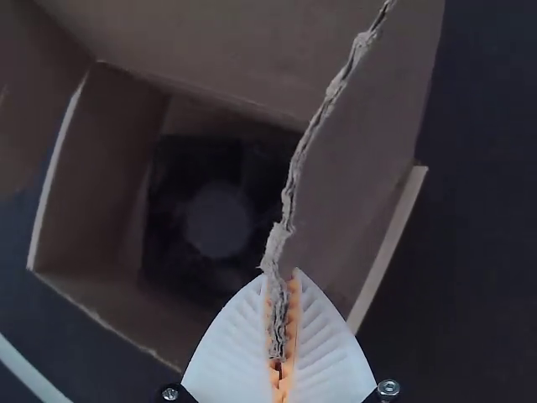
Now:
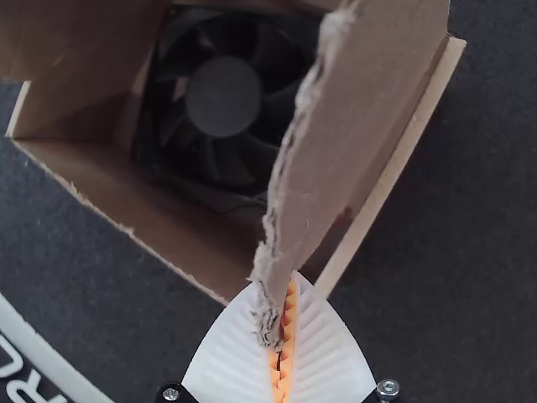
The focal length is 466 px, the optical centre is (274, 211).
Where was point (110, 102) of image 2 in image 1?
[118, 219]
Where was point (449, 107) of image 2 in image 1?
[426, 215]
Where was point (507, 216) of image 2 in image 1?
[480, 308]
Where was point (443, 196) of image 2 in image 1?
[421, 296]
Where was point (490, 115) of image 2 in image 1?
[465, 219]
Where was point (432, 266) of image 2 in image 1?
[412, 354]
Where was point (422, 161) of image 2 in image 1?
[401, 267]
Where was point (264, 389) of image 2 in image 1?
moved
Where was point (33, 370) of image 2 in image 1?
out of view
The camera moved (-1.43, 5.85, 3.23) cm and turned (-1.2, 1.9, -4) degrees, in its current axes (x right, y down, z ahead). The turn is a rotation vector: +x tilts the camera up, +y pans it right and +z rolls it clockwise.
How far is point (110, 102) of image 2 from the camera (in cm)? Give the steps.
Same point in image 1: (118, 219)
Lens distortion: too large to triangulate
Estimated depth ≈ 25.9 cm
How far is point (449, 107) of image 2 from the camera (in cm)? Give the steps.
Same point in image 1: (426, 215)
Lens distortion: too large to triangulate
Estimated depth ≈ 22.6 cm
